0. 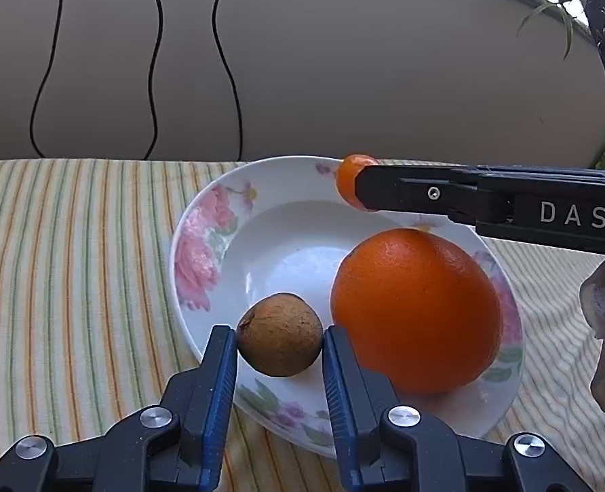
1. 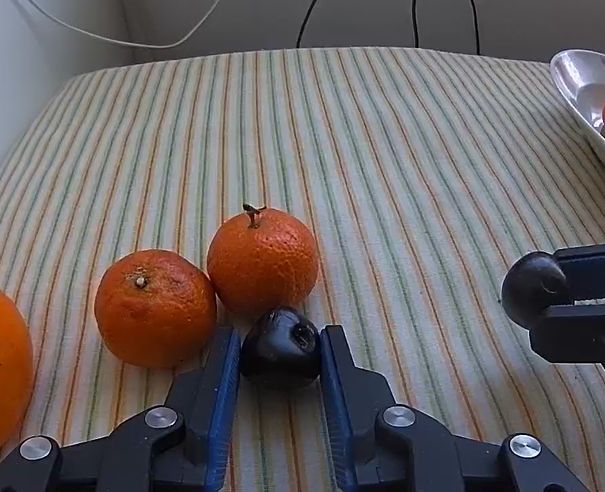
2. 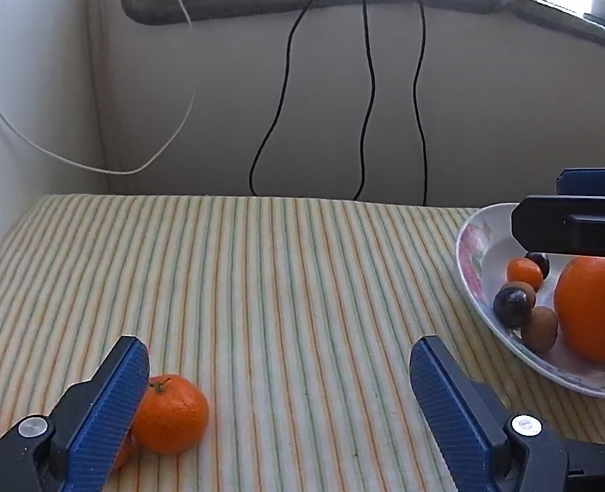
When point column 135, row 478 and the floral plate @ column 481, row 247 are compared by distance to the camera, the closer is point column 135, row 478.
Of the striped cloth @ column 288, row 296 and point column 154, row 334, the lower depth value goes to point column 154, row 334.
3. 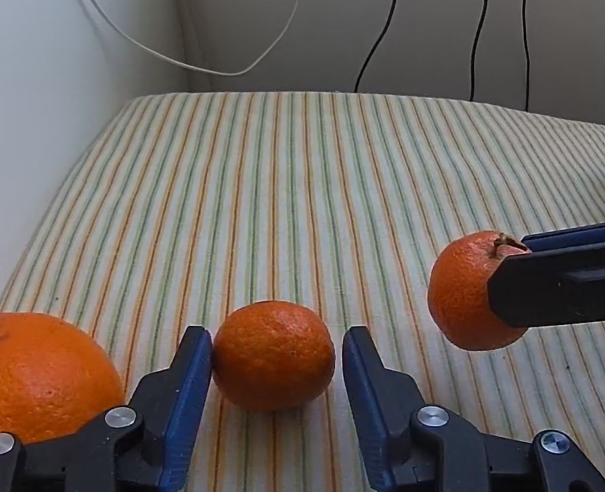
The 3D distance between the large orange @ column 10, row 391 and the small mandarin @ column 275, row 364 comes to 7.2 centimeters.
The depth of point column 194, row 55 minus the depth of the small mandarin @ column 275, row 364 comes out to 30.6 centimeters.
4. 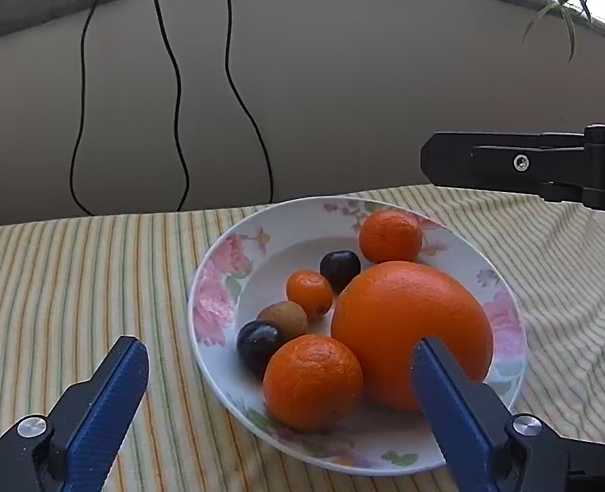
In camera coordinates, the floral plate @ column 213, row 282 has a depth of 21.0 centimeters.
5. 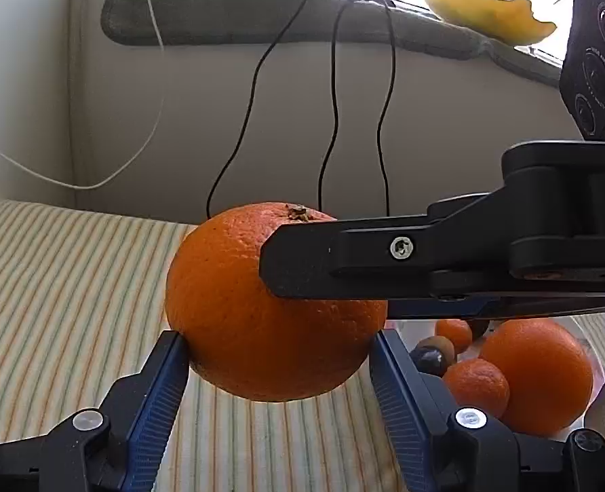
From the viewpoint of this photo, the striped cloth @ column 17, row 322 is 21.4 centimeters away.
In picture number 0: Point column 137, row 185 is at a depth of 23.5 centimeters.
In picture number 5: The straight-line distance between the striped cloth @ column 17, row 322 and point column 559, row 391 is 31.6 centimeters.
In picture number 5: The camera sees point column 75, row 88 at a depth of 41.3 centimeters.
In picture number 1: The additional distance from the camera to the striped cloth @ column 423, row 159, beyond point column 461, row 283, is 4.4 centimeters.
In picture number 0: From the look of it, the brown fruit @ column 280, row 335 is 11.3 centimeters from the camera.
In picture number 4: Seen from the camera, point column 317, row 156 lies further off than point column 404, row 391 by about 33.0 centimeters.
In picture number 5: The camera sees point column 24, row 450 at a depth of 6.4 centimeters.
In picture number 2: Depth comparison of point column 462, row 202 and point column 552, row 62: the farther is point column 462, row 202.
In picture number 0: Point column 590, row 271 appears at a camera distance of 30.9 centimeters.
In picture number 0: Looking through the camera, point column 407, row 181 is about 15.5 centimeters away.
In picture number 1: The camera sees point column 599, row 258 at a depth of 10.6 centimeters.
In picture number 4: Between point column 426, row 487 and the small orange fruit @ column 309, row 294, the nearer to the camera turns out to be point column 426, row 487.
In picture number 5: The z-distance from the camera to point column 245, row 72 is 40.3 centimeters.
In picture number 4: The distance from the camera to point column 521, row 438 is 7.0 centimeters.
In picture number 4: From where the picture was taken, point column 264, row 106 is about 42.8 centimeters away.
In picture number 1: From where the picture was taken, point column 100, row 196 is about 18.0 centimeters away.
